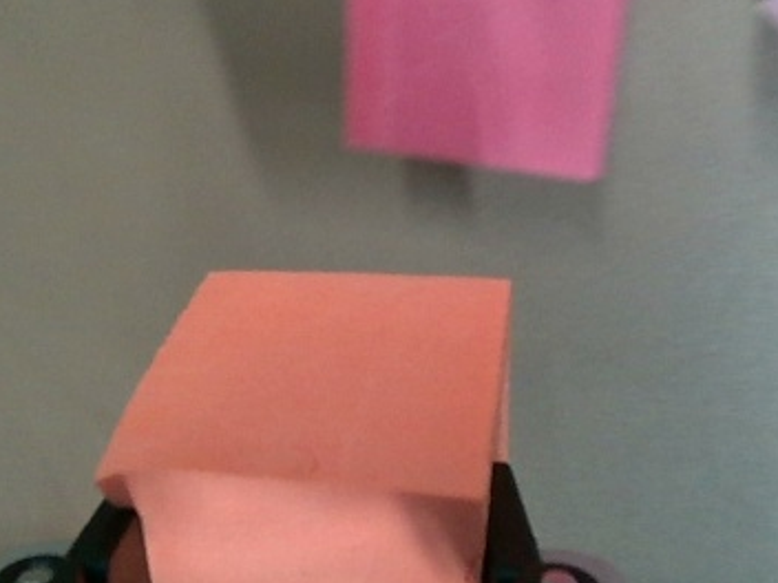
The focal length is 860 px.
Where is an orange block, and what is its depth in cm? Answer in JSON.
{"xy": [310, 438], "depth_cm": 13.1}
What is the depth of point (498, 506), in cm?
13.9
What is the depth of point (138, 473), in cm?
12.9
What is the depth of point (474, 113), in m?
0.192
